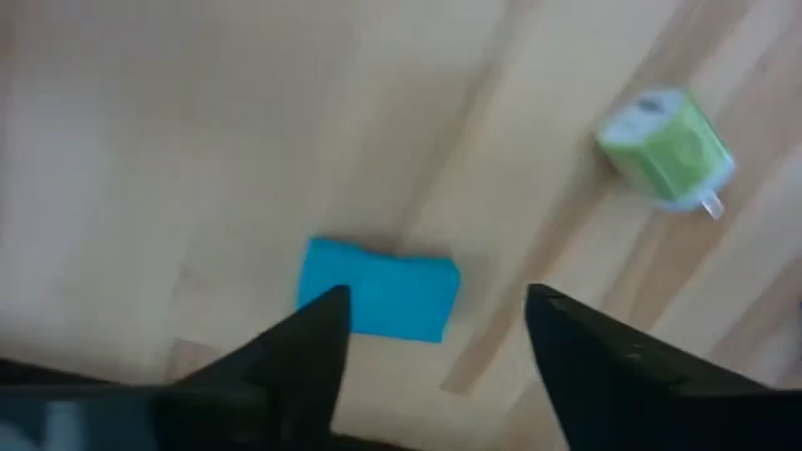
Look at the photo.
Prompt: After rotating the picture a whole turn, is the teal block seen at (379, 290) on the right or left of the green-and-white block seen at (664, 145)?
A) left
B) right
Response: A) left

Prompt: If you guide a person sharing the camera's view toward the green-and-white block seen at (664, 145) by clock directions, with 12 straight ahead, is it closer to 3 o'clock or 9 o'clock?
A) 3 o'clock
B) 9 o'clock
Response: A) 3 o'clock

